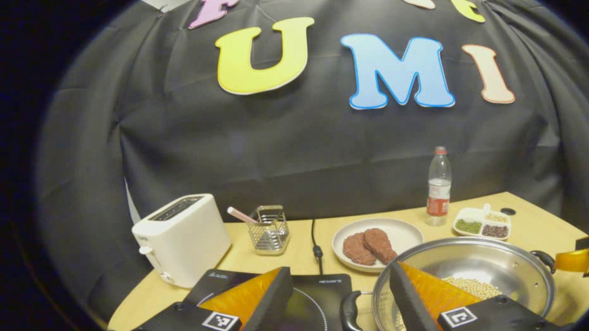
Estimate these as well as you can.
**Is the pot at column 487, row 260 at less than 20 in from the camera? True or false?**
True

**Let me check the distance from the white toaster at column 182, row 237 to the pot at column 487, row 260. Give it in inches.**
23.3 in

**I need to know: is the cooktop at column 302, row 330 over 20 in from the camera? True or false?**
False

**Is the white toaster at column 182, row 237 nearer than 20 in to the camera or not? True or false?**
True

**What's the depth to the spot at pixel column 441, row 114? Give it in inches.**
20.5 in

**Measure how far the spot at pixel column 336, row 88 and the cooktop at column 302, row 330 are from each other. Give it in inches.**
25.4 in

